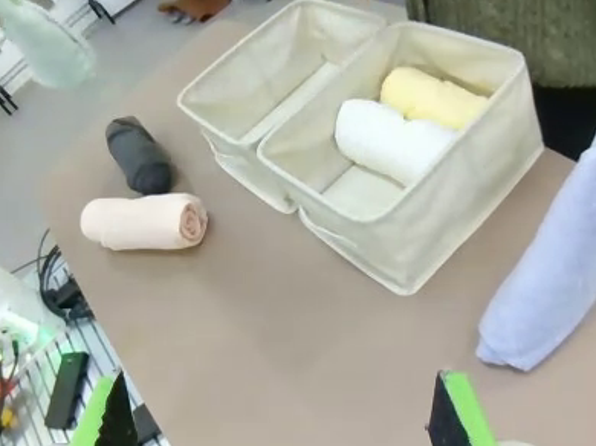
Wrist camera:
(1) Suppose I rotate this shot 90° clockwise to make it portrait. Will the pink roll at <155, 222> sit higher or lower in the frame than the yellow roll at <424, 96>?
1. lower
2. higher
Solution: 2
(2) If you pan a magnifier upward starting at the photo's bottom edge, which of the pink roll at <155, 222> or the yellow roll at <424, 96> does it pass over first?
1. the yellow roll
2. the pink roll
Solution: 2
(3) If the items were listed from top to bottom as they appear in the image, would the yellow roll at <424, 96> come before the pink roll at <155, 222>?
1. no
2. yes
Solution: 2
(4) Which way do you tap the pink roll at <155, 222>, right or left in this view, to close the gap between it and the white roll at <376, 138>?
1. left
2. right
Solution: 2
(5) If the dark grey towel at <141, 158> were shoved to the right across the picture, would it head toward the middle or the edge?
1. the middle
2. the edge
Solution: 1
